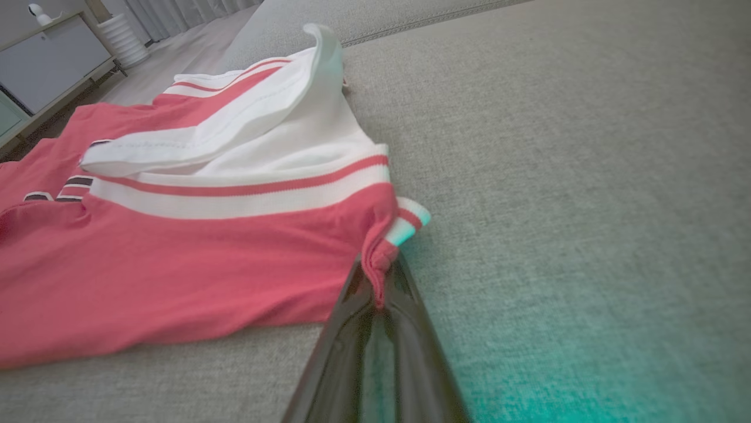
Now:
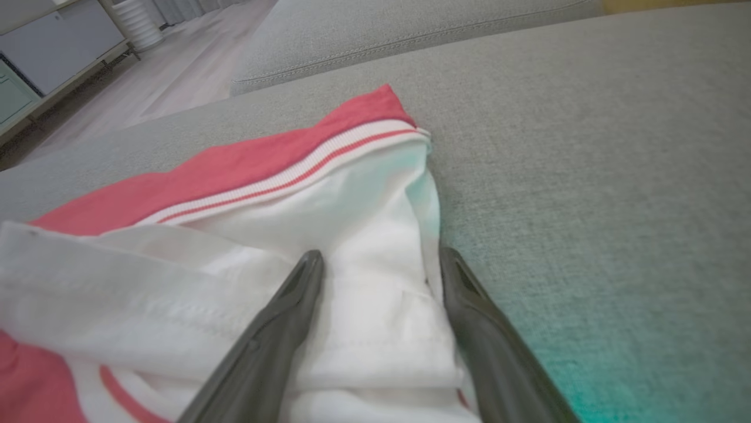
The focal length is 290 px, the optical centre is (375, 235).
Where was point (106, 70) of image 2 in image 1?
[93, 88]
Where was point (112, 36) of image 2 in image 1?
[99, 53]
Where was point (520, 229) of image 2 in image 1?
[418, 145]
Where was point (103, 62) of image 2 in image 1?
[90, 80]
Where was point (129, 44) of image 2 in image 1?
[115, 62]
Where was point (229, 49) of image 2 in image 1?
[214, 61]
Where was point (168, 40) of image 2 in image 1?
[154, 56]
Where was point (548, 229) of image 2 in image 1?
[437, 143]
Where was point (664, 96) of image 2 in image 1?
[547, 50]
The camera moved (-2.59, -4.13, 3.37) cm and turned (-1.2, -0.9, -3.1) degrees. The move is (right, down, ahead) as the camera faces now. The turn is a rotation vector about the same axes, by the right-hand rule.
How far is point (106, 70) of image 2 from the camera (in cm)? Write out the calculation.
Same point in image 1: (93, 88)
Lens distortion: too large to triangulate
Depth by eye: about 215.0 cm
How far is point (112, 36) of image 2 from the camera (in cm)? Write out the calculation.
Same point in image 1: (99, 53)
Lens distortion: too large to triangulate
Depth by eye: about 202.1 cm
